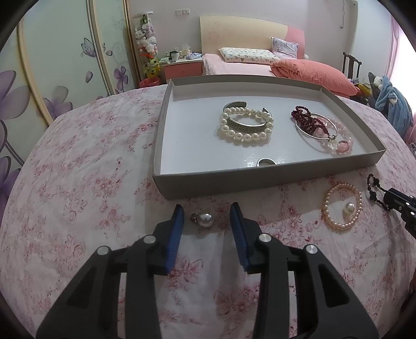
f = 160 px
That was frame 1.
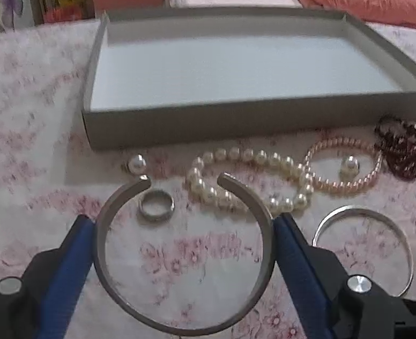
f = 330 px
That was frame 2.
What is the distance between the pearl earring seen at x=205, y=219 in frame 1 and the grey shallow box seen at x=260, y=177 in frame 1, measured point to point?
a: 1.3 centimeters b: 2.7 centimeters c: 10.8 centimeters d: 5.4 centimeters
d
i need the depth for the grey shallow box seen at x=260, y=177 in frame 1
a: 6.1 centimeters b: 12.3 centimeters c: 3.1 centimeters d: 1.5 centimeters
b
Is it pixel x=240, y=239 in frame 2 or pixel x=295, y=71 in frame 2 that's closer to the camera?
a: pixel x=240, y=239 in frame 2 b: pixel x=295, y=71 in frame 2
a
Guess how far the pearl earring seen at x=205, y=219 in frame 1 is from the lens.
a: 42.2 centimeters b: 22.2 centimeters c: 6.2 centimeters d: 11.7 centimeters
d
